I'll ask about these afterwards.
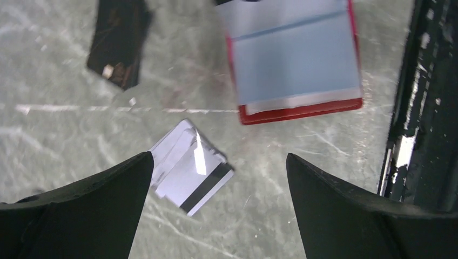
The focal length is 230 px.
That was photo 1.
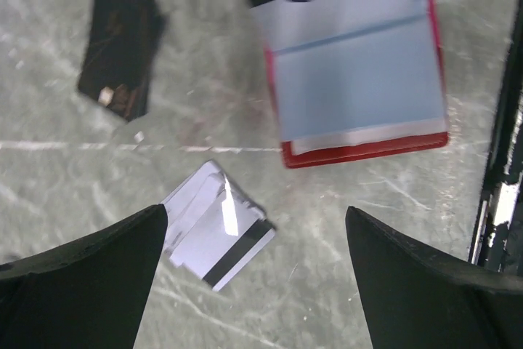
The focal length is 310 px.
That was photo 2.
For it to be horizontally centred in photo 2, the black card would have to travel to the right.
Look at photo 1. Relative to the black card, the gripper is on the right.
